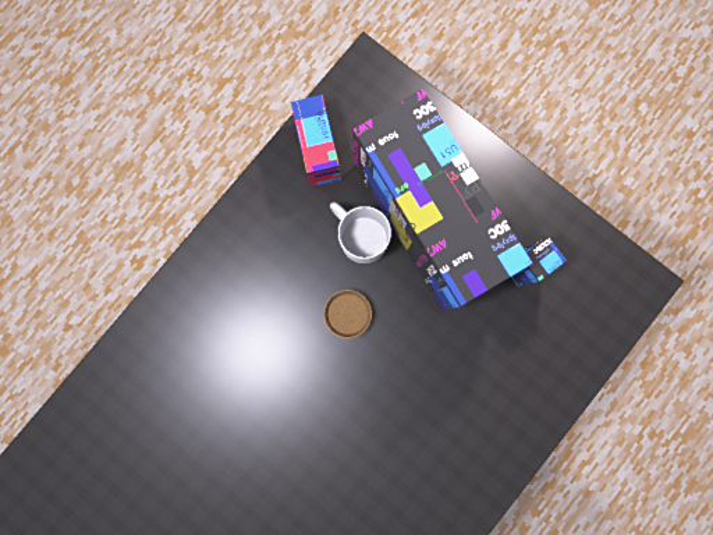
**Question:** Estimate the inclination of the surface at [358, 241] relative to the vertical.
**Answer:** 90 deg.

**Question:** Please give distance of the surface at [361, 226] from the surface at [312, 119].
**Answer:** 17.3 centimeters.

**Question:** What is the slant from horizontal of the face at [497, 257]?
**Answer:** 0 deg.

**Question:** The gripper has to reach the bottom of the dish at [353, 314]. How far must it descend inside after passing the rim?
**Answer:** 1.5 centimeters.

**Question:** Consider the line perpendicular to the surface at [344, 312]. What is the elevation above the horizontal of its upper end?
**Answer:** 90 deg.

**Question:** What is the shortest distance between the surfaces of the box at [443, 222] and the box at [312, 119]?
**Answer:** 2.5 centimeters.

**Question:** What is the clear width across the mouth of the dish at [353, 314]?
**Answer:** 6.7 centimeters.

